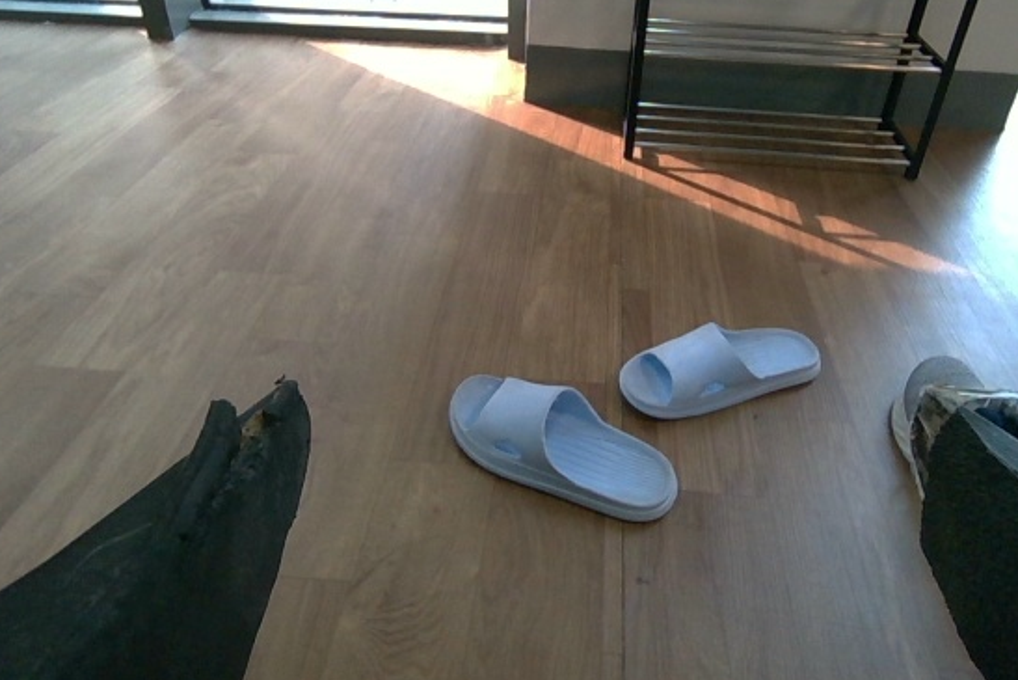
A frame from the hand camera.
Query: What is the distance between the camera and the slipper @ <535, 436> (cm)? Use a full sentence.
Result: From the lens, the slipper @ <535, 436> is about 70.7 cm away.
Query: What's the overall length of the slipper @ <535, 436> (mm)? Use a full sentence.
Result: Based on the photo, the length of the slipper @ <535, 436> is estimated at 244 mm.
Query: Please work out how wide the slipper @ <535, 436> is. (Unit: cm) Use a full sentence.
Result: The estimated width of the slipper @ <535, 436> is 10.1 cm.
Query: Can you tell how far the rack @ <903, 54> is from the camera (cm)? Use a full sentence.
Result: Relative to the camera, the rack @ <903, 54> sits at a depth of 137.5 cm.
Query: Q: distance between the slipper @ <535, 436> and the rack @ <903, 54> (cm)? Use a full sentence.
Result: The Euclidean distance from the slipper @ <535, 436> to the rack @ <903, 54> measures 110.0 cm.
